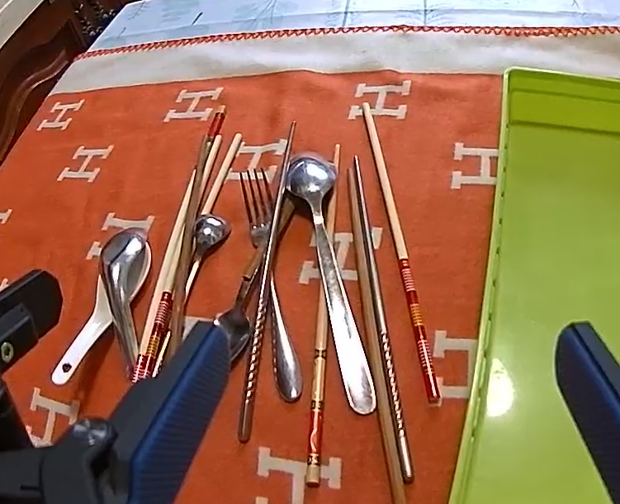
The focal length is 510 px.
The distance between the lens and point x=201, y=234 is 13.9 inches.
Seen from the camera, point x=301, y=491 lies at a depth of 9.8 inches.
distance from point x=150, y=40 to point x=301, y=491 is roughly 20.2 inches
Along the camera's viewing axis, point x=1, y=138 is 22.7 inches out.
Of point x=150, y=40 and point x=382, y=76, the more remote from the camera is point x=150, y=40.
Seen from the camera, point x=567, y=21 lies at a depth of 16.7 inches.
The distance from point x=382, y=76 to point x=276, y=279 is 8.2 inches.
